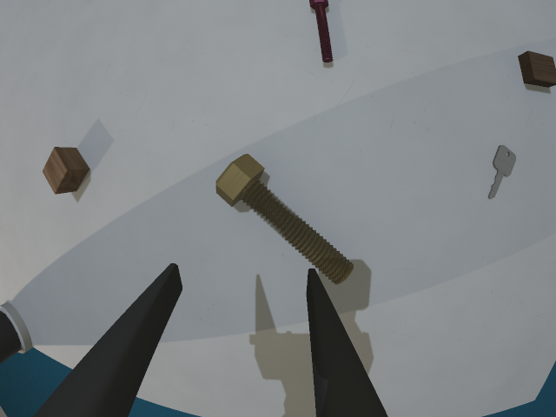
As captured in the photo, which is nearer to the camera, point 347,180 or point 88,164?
point 347,180

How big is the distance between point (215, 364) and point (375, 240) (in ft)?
0.61

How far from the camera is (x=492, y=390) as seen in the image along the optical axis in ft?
0.66

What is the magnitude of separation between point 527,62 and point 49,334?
634mm

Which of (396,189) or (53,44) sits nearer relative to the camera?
(396,189)

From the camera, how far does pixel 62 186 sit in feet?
0.68

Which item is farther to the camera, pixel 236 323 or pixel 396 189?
pixel 236 323

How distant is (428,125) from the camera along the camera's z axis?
7.15 inches

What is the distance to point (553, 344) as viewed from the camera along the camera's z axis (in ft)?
0.60

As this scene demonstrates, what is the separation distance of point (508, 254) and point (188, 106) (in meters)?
0.30

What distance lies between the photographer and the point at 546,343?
185 millimetres

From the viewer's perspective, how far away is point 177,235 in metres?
0.22

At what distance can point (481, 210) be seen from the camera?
0.602 ft

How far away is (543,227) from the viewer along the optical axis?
0.572 ft

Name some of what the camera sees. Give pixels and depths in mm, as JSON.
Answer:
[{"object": "key", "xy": [501, 167], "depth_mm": 173}, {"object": "bolt", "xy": [278, 215], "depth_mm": 185}, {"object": "block", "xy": [65, 169], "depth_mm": 196}]

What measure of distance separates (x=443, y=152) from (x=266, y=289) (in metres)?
0.17

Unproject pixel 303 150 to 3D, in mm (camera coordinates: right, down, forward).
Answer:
(18, -42, 198)

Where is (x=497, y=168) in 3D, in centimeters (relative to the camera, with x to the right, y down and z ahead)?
(17.5, -3.2, 17.4)
